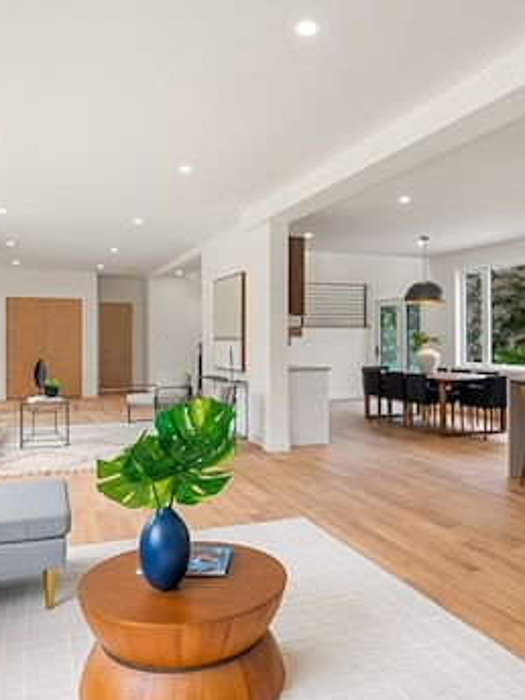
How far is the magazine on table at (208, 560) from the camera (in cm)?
235.7
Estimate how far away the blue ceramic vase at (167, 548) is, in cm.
210.4
